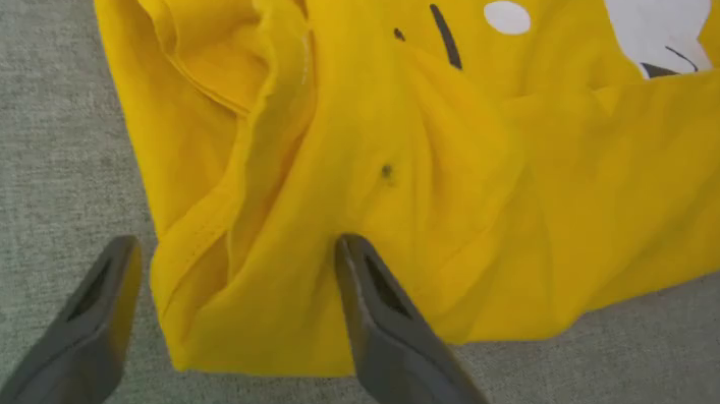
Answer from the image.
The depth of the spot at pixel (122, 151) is 12.2 cm.
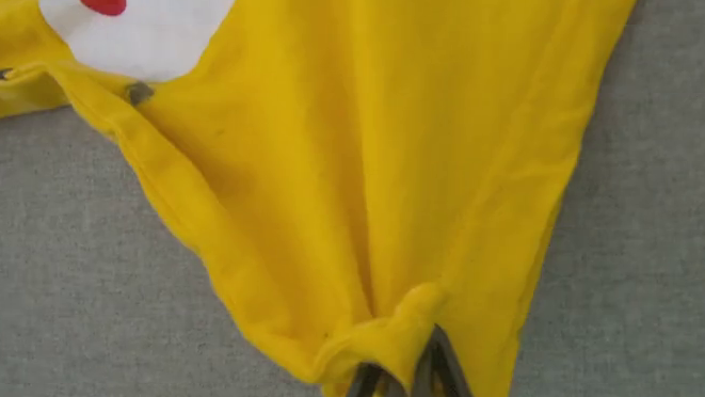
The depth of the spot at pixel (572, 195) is 13.0 cm.
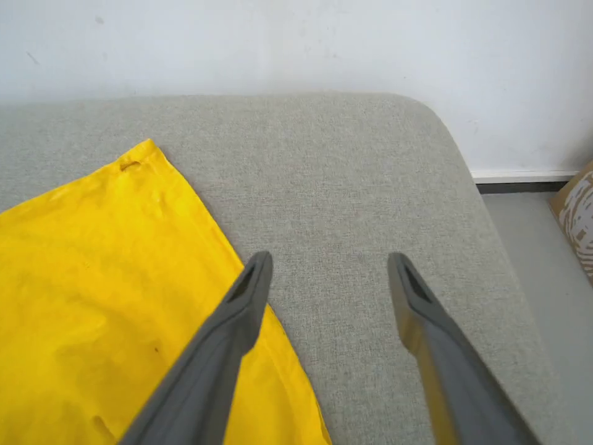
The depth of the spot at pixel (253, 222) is 27.3 cm.
